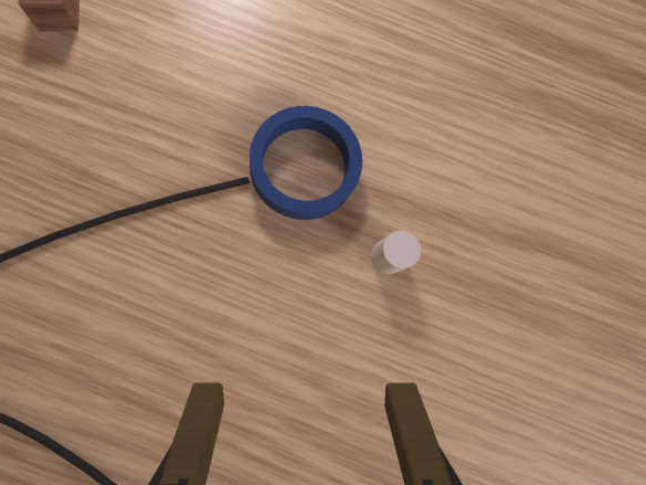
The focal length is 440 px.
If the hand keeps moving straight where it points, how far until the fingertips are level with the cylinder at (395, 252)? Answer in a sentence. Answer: Projected onto the approach axis, the distance from the fingertips to the cylinder at (395, 252) comes to 23.9 centimeters.
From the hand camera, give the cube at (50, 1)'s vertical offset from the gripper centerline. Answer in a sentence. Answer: The gripper's vertical error to the cube at (50, 1), expressed in its own frame, is 13.6 centimeters up.
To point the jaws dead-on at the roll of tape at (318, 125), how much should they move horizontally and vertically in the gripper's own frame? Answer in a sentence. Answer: To face the roll of tape at (318, 125) head-on, the hand should translate 1.4 centimeters right and 3.4 centimeters up.
